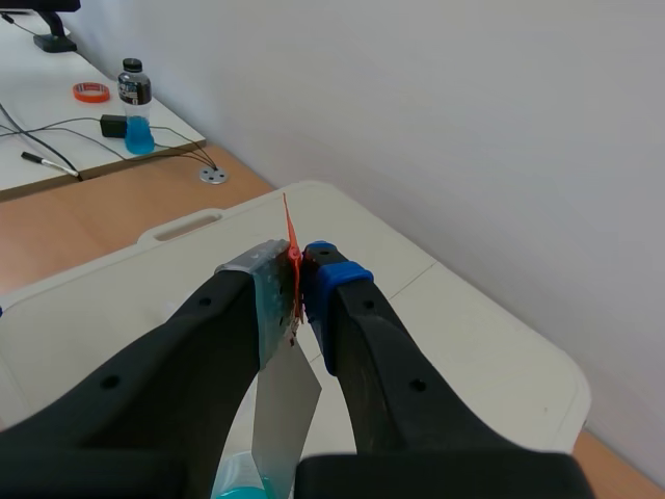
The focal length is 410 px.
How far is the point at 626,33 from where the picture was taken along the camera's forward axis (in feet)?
1.593

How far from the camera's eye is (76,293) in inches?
17.89

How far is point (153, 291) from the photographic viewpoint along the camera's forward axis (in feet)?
1.583

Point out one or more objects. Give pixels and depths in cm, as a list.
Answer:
- orange handle [292,255]: 12.8 cm

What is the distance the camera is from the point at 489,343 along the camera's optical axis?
54.4 centimetres

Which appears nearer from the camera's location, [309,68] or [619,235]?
[619,235]

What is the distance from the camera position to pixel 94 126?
1.053m

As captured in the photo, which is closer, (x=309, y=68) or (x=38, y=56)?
(x=309, y=68)

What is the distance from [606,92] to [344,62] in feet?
1.442

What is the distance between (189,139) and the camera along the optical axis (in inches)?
43.87

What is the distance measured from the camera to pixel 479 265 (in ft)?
2.454

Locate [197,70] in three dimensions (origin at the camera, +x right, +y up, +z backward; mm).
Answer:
(-372, 471, -1072)

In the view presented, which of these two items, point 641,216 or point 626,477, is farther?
point 626,477

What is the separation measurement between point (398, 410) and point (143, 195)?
0.987 metres

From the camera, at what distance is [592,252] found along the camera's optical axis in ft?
2.001

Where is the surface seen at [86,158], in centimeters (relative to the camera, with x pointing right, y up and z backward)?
(-59.7, 21.1, -95.5)

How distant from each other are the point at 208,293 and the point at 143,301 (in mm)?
427

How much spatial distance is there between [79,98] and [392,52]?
0.937 meters
